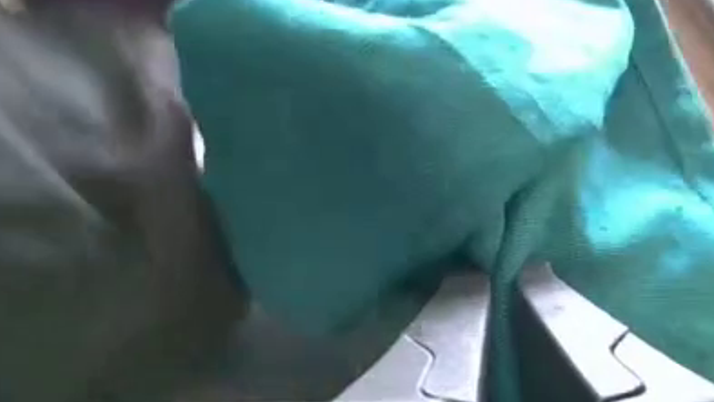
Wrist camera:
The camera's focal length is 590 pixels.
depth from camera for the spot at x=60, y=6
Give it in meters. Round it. 0.25
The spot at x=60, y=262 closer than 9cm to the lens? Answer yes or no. no
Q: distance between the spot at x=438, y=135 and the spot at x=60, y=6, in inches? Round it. 8
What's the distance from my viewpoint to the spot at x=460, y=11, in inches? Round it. 4
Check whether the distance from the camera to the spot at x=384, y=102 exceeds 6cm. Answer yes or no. yes
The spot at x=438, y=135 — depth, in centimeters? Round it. 10
